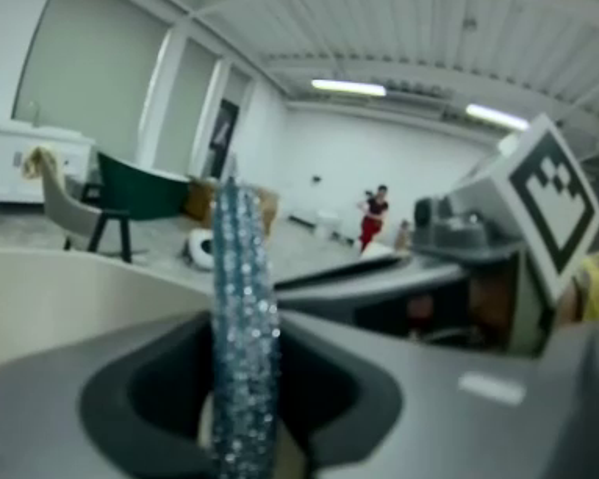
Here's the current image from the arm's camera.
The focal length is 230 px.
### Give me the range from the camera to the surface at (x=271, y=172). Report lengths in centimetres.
528.2

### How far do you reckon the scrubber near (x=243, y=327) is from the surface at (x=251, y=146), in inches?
183.0

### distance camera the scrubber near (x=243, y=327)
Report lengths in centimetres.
7.9

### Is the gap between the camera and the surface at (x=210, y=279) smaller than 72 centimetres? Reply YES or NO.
NO

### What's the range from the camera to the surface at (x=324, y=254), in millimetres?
3555

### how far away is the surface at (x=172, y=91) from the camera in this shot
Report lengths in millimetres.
2465

